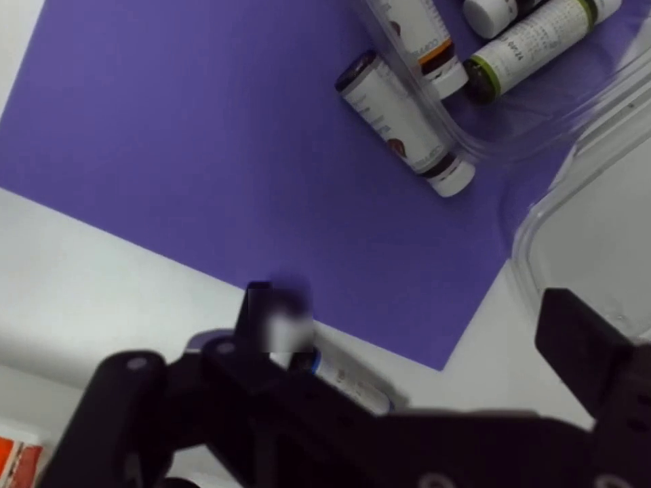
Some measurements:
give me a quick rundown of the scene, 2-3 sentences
A purple sheet lies on a white surface, with a small white-labelled bottle resting on it next to a clear plastic container that holds more bottles. Another clear container or lid sits at the right. Dark gripper fingers come in from the bottom, near one more bottle lying on the white surface.
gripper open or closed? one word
Open
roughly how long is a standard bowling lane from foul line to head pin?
About 18.3 m (60 ft)
camera to the surface at 7,179 distance pls
(in centimetres) Answer in JSON.
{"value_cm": 22.5}
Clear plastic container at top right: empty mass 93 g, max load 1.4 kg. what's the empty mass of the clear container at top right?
93 g
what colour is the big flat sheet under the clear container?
Purple
Where along the depth axis is the blue-ringed bottle at 352,380, counting from the camera? (in centimetres) Answer in JSON.
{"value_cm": 26.9}
